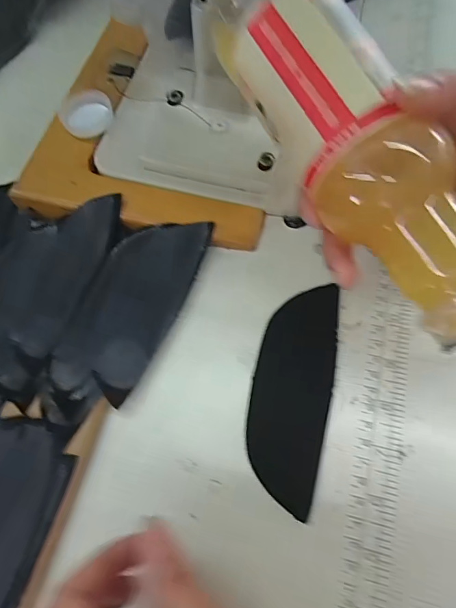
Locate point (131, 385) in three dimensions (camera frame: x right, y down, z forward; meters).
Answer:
(-0.059, 0.050, 0.256)

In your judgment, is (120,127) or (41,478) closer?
(41,478)

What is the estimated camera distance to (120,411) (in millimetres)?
250

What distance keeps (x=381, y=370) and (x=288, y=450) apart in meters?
0.072

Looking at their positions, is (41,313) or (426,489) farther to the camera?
(41,313)

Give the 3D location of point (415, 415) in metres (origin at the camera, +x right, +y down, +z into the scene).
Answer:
(0.104, 0.062, 0.233)

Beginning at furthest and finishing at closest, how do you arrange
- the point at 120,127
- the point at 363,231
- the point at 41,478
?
the point at 120,127 → the point at 41,478 → the point at 363,231

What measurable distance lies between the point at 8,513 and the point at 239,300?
0.181 meters

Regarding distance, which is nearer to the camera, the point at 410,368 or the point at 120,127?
the point at 410,368

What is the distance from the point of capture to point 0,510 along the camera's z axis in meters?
0.230

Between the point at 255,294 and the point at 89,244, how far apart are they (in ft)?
0.404

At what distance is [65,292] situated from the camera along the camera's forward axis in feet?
0.934

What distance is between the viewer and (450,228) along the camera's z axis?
184 mm

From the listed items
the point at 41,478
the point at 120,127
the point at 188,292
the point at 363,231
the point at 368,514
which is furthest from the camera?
the point at 120,127

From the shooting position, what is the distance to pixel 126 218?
30.4 centimetres

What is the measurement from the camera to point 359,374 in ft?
0.813

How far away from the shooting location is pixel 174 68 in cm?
34.9

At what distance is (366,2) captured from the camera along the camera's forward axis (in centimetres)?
39.5

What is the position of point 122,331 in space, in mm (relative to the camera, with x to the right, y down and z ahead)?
(-68, 17, 270)

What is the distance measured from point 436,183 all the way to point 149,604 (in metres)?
0.207

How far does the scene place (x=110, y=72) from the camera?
1.185 ft

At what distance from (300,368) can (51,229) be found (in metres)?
0.208

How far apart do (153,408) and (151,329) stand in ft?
0.164
